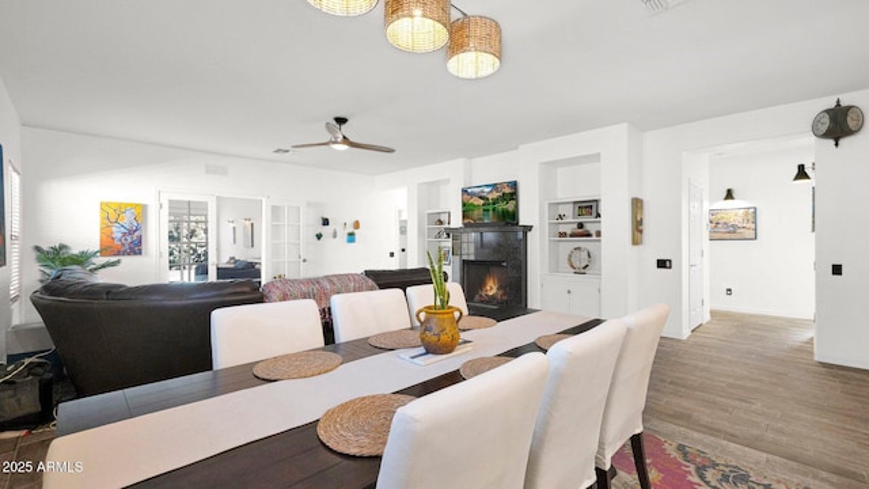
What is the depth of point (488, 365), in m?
1.439
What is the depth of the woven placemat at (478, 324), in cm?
219.1
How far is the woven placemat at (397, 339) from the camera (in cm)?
181.7
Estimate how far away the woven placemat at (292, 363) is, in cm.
145.6
